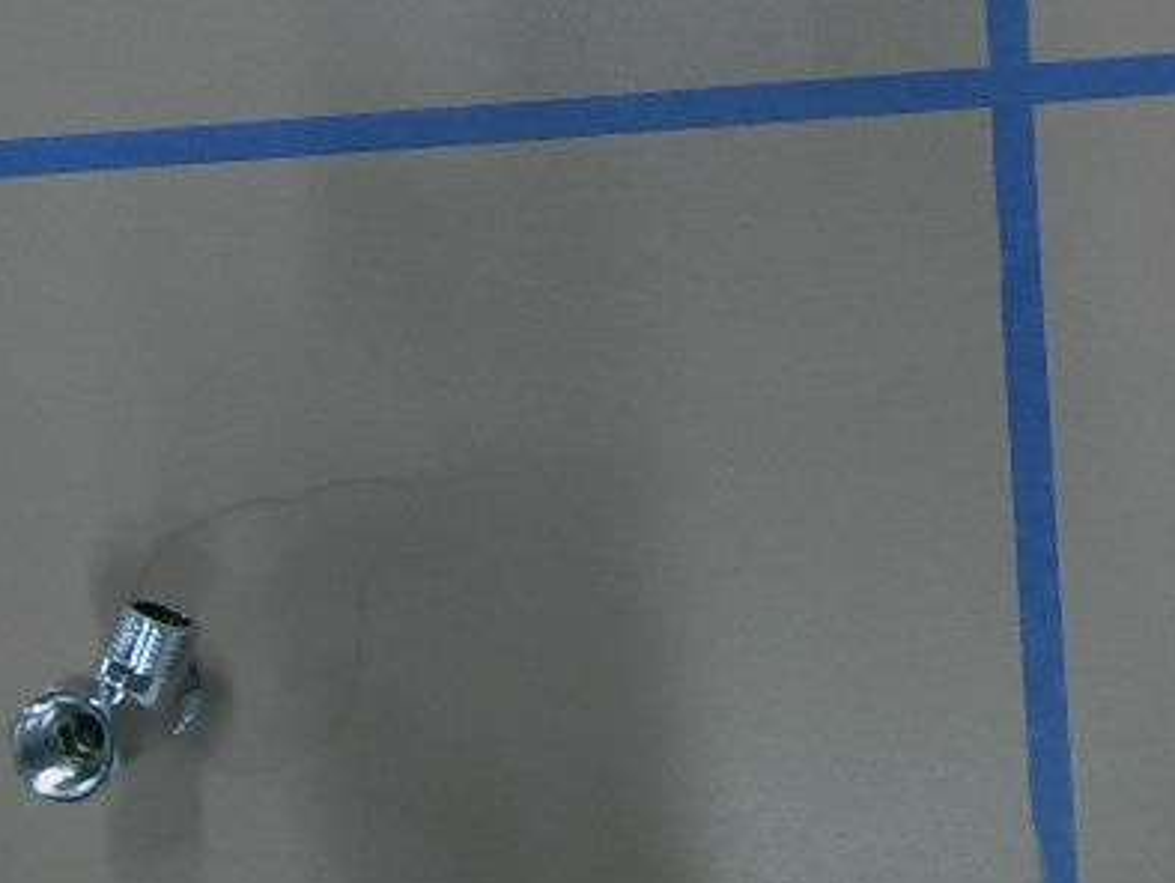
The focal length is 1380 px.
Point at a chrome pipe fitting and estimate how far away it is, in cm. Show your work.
Location: (79, 732)
Opposite edges: (32, 790), (194, 632)
Apparent size = √((194 - 32)² + (790 - 632)²) = 226 px
Physical size ≈ 4.9 cm
Depth = focal length · physical size / apparent size = 1380 · 4.9 / 226 = 29.9 cm
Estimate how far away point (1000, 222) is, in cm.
34.2
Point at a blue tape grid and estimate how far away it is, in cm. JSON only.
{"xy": [1006, 90], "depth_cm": 34.2}
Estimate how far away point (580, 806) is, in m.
0.350
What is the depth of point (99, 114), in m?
0.366
